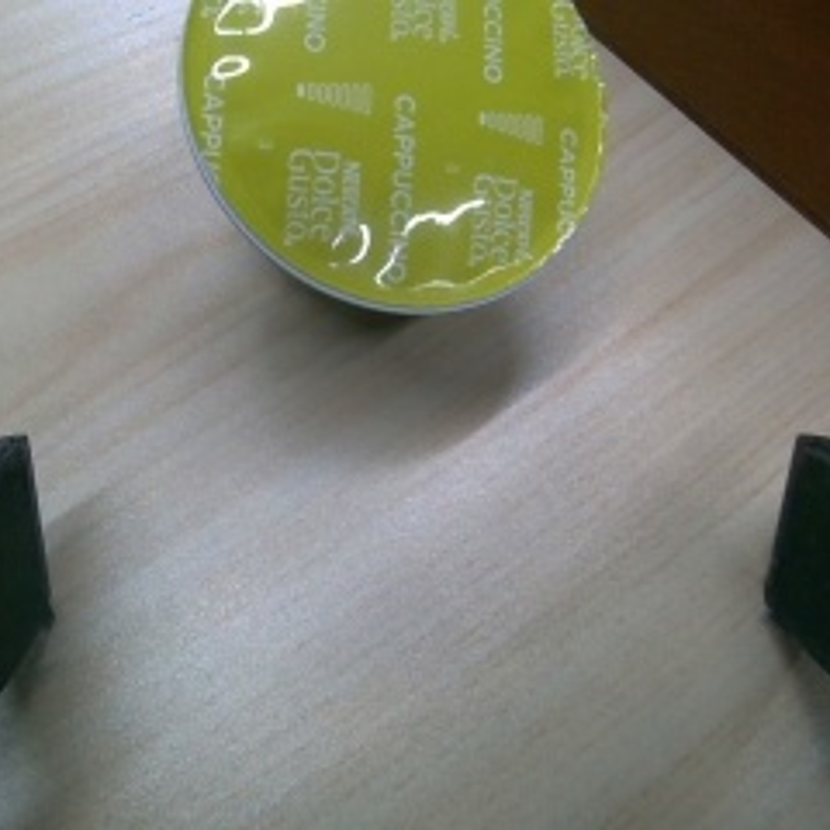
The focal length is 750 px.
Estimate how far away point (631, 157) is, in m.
0.135
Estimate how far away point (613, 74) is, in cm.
14.5
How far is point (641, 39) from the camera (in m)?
0.137
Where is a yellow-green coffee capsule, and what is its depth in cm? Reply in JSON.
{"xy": [395, 115], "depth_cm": 8.9}
